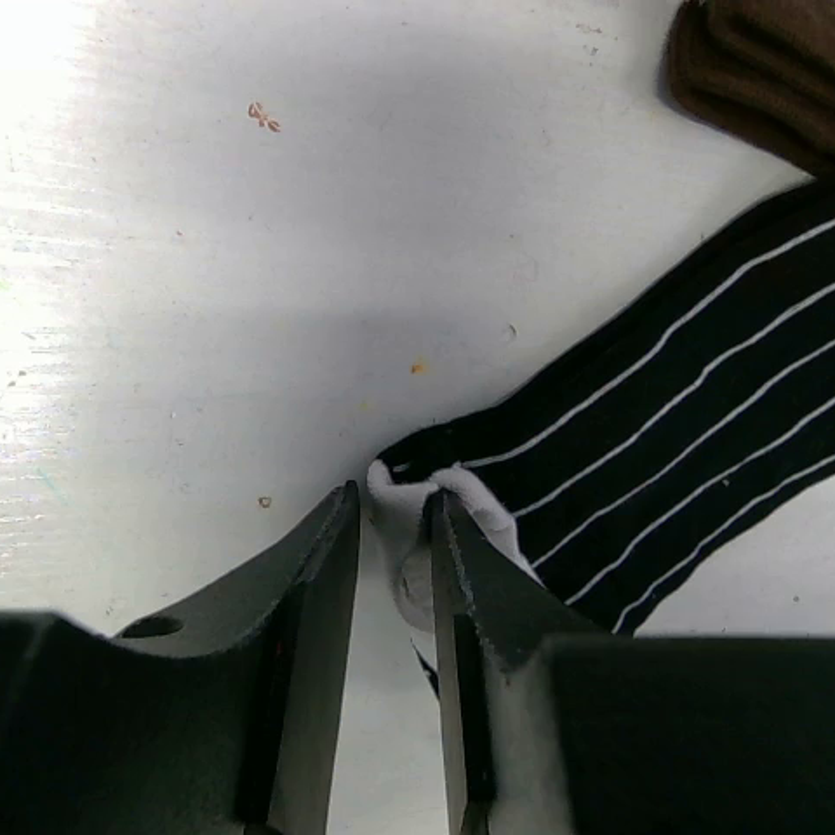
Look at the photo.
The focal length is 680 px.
Should the brown-and-white cuff at pixel (806, 70) go down or up in the frame in order to reach the striped sock at pixel (717, 418)?
down
to avoid bumping into the striped sock at pixel (717, 418), should the gripper go left or right?
left
In this frame, does nudging the brown-and-white cuff at pixel (806, 70) right put more distance between it and the gripper? True or false?
true
